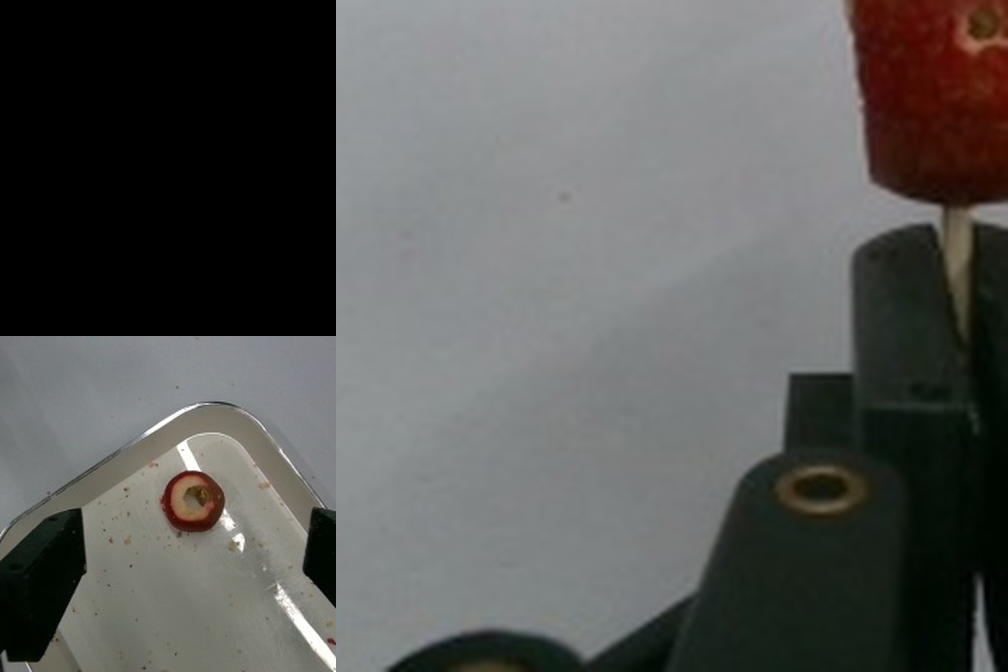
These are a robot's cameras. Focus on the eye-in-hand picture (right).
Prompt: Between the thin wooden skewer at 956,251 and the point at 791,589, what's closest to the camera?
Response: The point at 791,589

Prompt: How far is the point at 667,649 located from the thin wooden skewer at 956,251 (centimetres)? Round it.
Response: 4 centimetres

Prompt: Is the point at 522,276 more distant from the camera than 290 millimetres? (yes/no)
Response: No

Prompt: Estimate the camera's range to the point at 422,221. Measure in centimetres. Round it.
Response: 16 centimetres

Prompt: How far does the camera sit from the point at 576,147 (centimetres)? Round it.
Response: 16 centimetres

